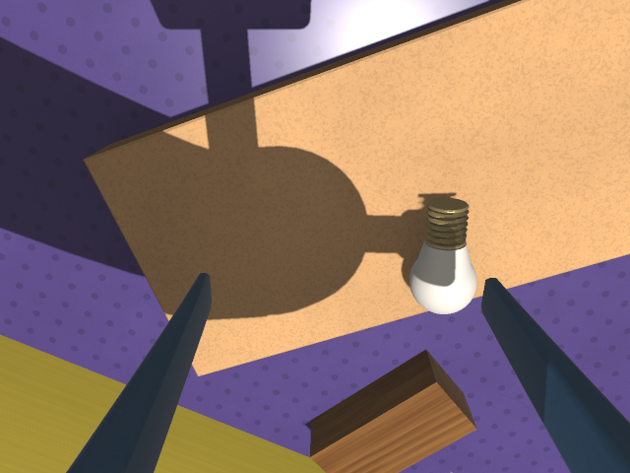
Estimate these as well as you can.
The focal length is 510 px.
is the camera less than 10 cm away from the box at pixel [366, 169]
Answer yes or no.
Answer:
no
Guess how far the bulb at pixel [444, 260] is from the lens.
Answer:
approximately 16.8 cm
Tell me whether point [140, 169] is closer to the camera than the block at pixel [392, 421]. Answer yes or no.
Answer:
yes
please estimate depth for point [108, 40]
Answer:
approximately 18.8 cm
